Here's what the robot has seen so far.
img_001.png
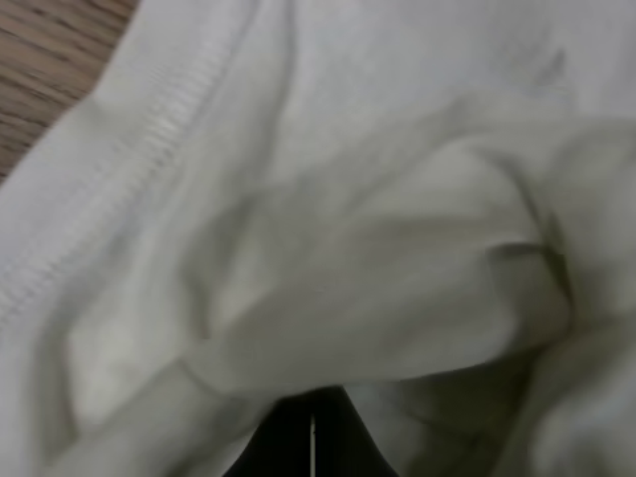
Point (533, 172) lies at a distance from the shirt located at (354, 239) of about 44 mm.
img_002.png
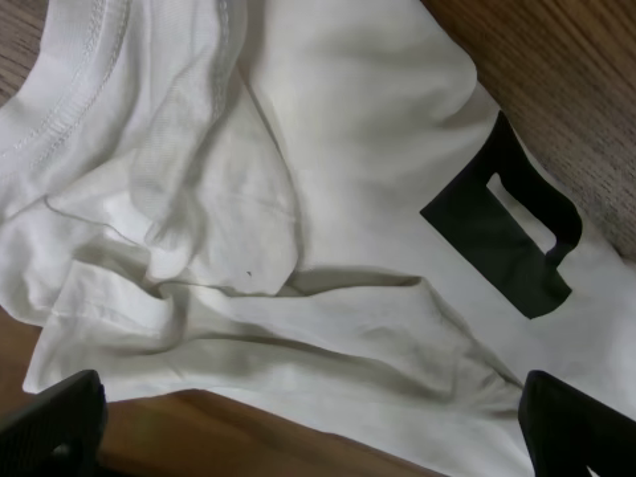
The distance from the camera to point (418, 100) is 148 mm.
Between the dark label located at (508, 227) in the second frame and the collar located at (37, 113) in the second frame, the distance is 182 mm.
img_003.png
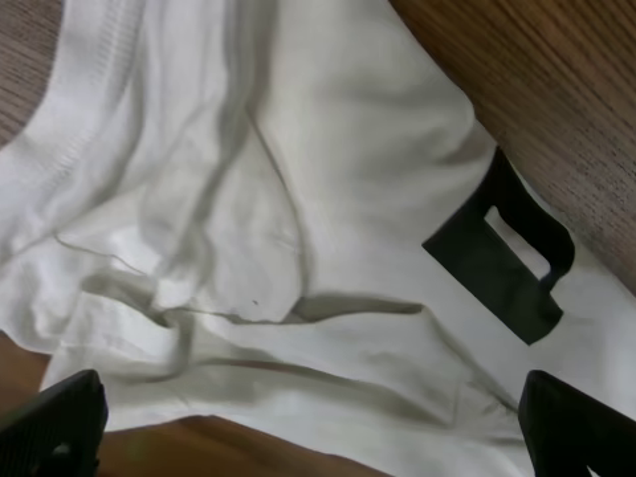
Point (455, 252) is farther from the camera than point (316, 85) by 42 mm.
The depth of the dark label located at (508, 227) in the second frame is 178 mm.
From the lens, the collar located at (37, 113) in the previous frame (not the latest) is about 146 mm away.
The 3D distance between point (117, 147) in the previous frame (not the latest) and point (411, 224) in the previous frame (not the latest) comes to 117 mm.
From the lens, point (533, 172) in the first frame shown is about 98 mm away.
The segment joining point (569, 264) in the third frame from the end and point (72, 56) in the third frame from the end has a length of 118 mm.
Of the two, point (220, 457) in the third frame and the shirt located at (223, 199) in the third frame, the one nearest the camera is the shirt located at (223, 199) in the third frame.
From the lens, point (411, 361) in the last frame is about 222 mm away.
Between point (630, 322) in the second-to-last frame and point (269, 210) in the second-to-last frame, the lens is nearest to point (269, 210) in the second-to-last frame.
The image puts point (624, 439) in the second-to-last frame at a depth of 65 mm.
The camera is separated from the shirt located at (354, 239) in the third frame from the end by 94 mm.
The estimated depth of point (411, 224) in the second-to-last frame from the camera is 176 mm.
